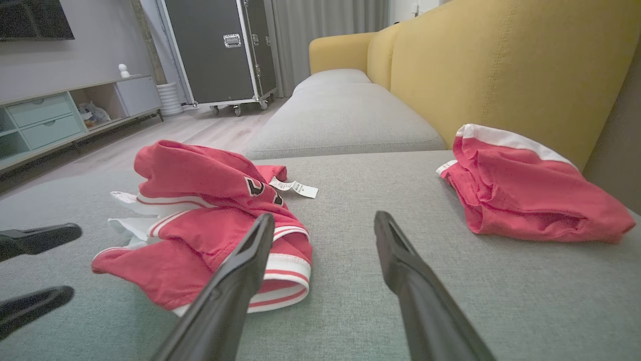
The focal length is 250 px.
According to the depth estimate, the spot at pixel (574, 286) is 0.19 m from the camera.
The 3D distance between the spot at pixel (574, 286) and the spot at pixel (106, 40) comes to 3.69 m.
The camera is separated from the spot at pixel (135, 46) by 2.79 m.
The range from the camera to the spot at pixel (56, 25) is 1.85 m.
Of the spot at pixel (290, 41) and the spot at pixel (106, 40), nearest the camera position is the spot at pixel (106, 40).
